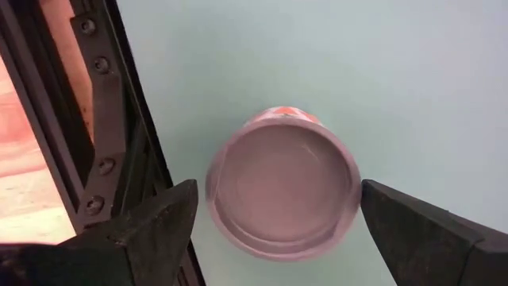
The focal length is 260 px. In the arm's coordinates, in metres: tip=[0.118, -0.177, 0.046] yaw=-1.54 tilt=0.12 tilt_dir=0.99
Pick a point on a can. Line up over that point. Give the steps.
Can: pixel (282, 188)
Spot straight below the gripper: (280, 190)
Offset right in the image ≈ 0.001 m
Offset up in the image ≈ 0.001 m
Image right, in the arm's axes = (cos(yaw), sin(yaw)) = (cos(-1.54), sin(-1.54)) = (0.031, -1.000)
Image up, in the arm's axes = (-sin(yaw), cos(yaw)) = (1.000, 0.031)
Move = offset right × image right + offset up × image up = 0.001 × (0.031, -1.000) + 0.001 × (1.000, 0.031) = (0.001, -0.001) m
Goal = tip + move = (0.118, -0.177) + (0.001, -0.001) = (0.119, -0.178) m
Length of the move = √(0.001² + (-0.001)²) = 0.001 m
Lined up before moving (within 0.02 m)? 0.001 < 0.02, so yes
